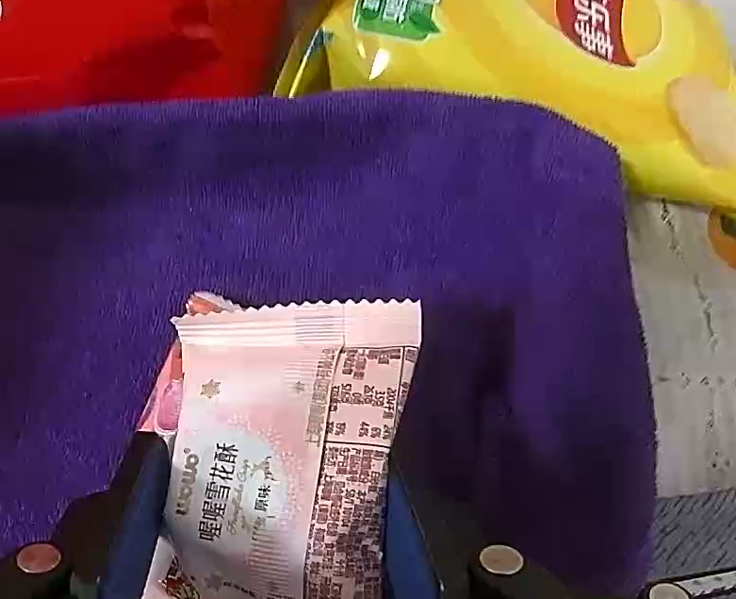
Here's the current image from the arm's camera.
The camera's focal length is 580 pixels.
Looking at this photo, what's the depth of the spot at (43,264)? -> I'd estimate 6.8 in.
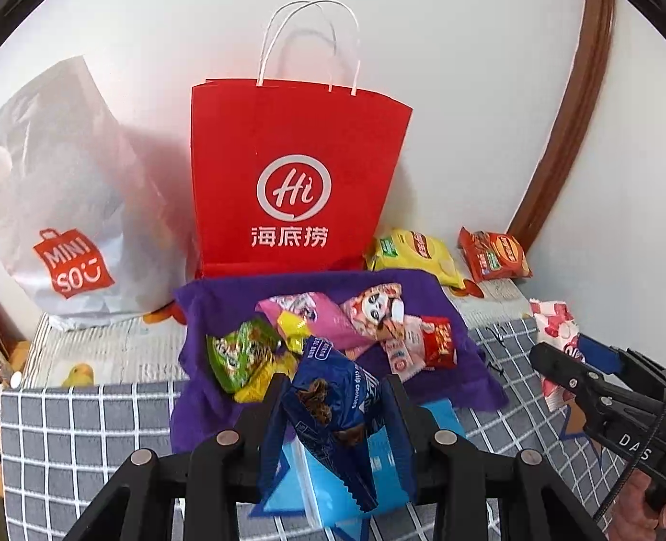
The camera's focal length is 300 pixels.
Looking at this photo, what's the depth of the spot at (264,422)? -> I'd estimate 3.2 in.
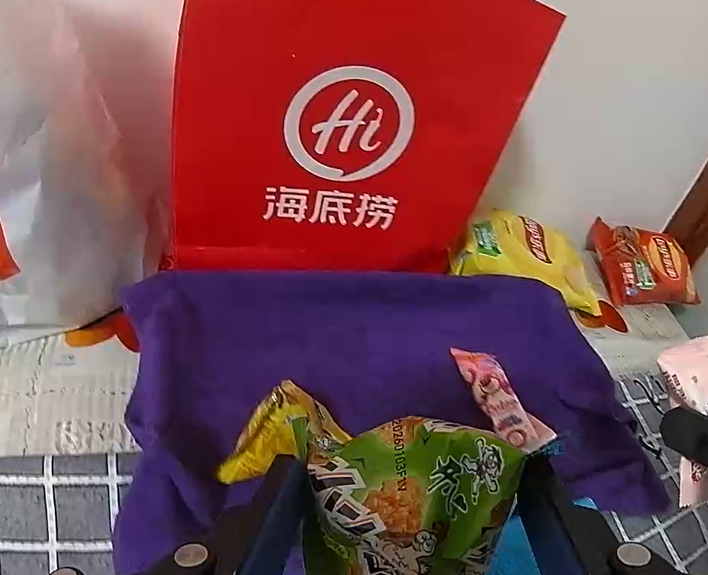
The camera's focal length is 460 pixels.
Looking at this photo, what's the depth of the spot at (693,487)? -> I'd estimate 5.6 in.
